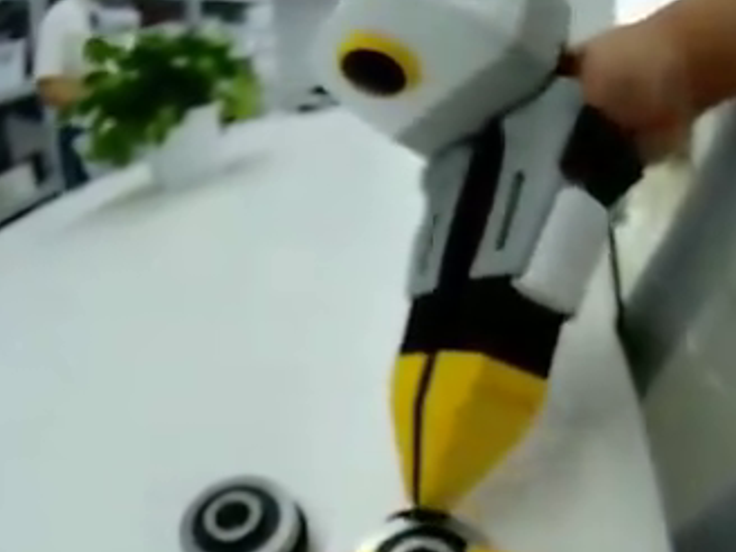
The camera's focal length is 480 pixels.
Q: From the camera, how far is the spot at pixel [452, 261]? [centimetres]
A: 15.9 centimetres.
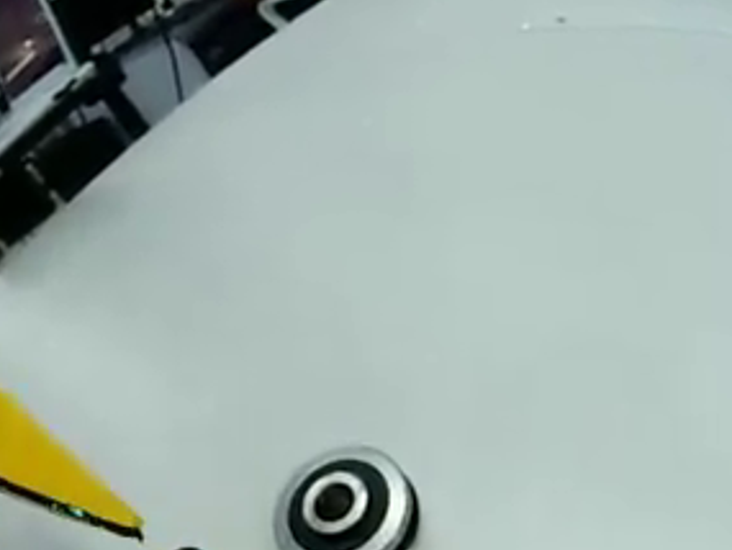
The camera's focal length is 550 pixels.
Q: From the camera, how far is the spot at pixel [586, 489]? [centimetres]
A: 14.3 centimetres.
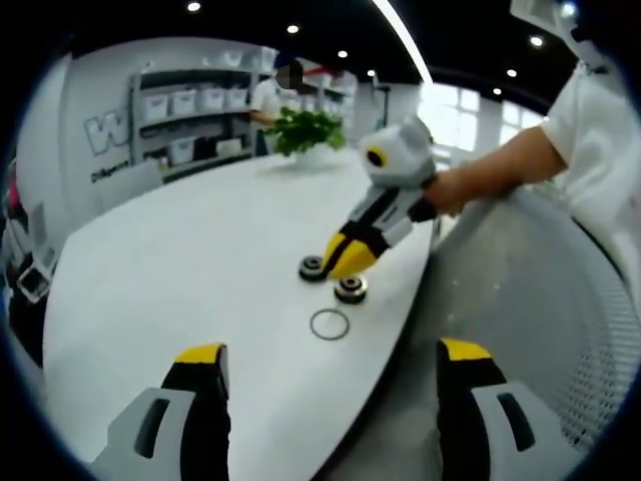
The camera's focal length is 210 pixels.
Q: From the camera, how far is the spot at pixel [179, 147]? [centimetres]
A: 169.9 centimetres.
